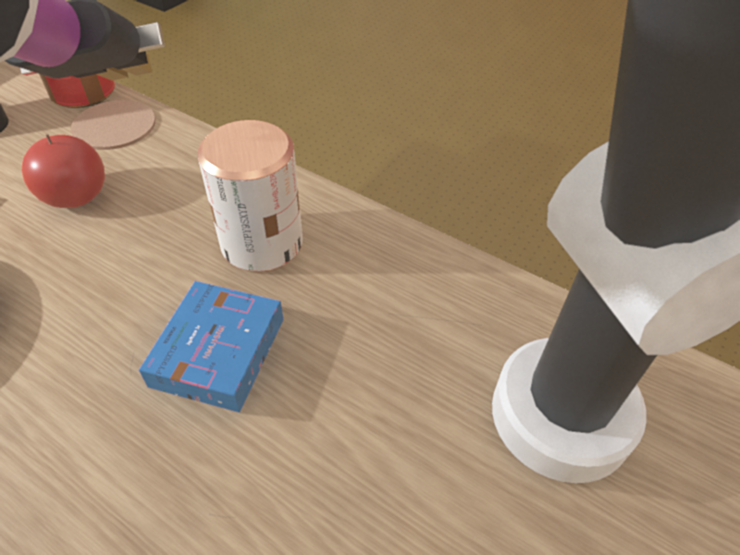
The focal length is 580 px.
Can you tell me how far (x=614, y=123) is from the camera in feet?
0.758

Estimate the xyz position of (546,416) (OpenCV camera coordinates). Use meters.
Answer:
(0.117, 0.092, 0.386)

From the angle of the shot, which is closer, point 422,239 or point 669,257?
point 669,257

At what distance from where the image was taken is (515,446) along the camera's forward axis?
395mm

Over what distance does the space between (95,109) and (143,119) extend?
0.062m

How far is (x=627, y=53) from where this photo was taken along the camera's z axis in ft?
0.664

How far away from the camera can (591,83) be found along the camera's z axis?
210.6 cm

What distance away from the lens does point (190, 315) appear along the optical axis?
0.447 meters

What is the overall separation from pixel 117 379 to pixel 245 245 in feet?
0.467

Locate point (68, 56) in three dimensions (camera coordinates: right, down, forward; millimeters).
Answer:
(-180, -132, 349)

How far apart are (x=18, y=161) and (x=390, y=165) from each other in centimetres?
126.9

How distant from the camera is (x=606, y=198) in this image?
261mm

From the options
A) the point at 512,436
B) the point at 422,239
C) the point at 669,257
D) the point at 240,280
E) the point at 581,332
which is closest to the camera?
the point at 669,257

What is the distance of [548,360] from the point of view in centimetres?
36.5

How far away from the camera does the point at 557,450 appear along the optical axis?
37.2cm

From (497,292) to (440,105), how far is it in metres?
1.614

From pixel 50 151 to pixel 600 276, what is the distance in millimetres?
474

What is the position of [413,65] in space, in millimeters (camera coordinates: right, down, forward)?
(163, -788, 2167)

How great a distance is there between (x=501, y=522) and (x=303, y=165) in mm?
1509

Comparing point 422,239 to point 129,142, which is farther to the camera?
point 129,142

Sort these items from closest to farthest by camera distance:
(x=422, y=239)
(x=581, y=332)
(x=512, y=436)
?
(x=581, y=332), (x=512, y=436), (x=422, y=239)

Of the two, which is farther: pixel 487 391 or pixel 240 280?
pixel 240 280

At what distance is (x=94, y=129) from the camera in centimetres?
63.7
